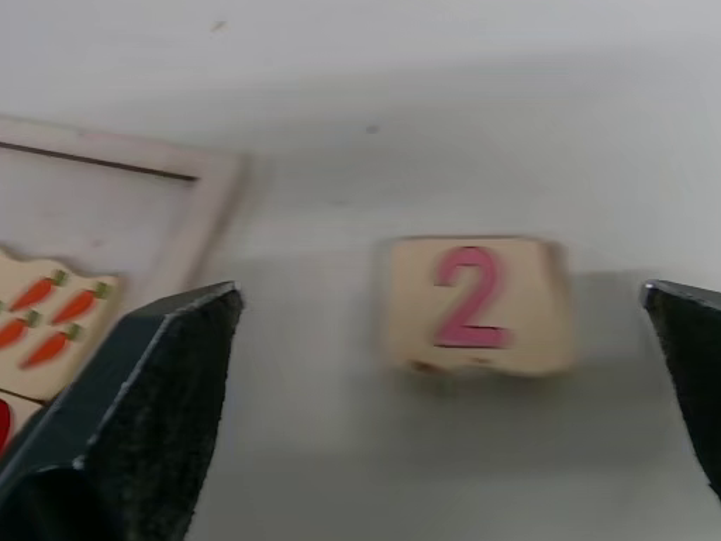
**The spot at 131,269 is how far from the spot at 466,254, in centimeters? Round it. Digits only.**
7

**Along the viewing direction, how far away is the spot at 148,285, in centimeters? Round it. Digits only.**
12

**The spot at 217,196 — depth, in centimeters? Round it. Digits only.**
13

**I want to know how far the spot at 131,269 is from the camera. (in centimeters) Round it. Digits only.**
12

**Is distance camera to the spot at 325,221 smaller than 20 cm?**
yes

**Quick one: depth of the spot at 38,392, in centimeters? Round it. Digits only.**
11

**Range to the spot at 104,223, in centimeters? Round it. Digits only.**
13

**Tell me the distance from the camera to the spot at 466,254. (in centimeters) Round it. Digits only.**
11

